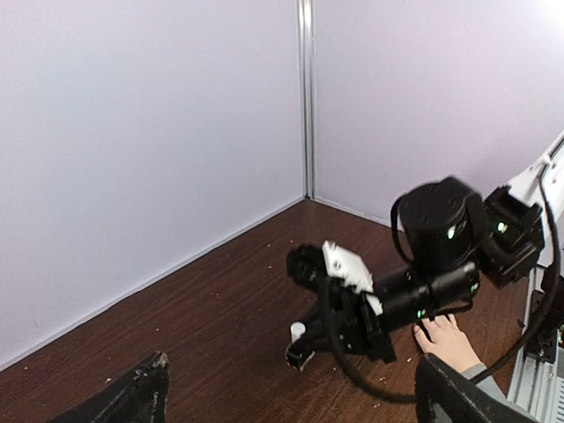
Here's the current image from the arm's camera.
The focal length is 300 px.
Query: Estimate the camera's range to the spot at pixel [226, 177].
Result: around 0.742 metres
Query: Please tell me whether the spot at pixel [201, 401] or the spot at pixel [274, 26] is farther from the camera.
Result: the spot at pixel [274, 26]
Query: Say how far the spot at pixel [226, 177] is from the spot at pixel [375, 102].
Result: around 0.444 metres
Query: The spot at pixel [274, 26] is how far from the spot at pixel [201, 401]?
Result: around 0.864 metres
